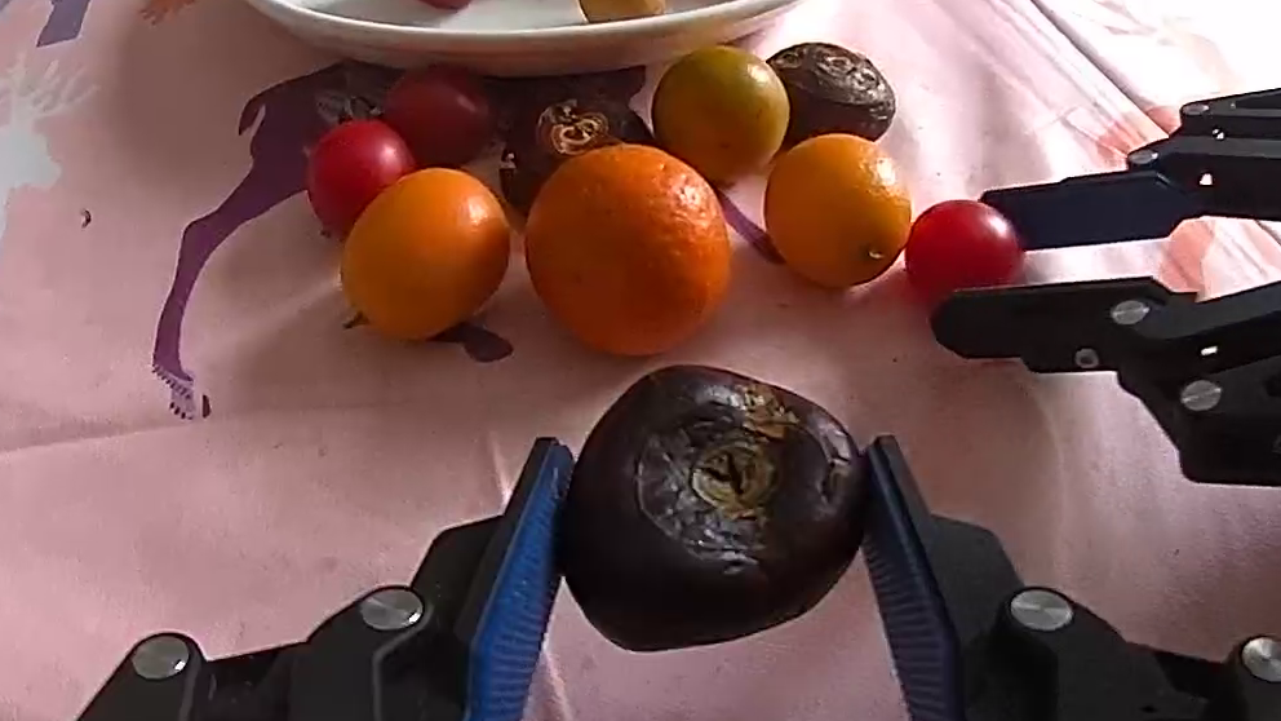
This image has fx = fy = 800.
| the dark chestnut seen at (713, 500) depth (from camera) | 11 cm. |
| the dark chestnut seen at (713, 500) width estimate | 4 cm. |
